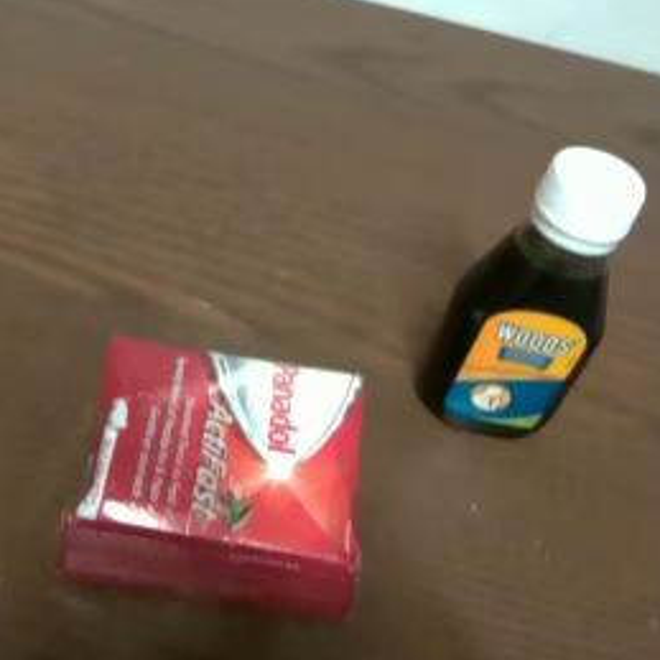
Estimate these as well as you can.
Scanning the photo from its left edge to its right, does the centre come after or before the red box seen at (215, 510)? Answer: after
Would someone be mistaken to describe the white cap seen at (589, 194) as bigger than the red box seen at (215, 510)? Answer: yes
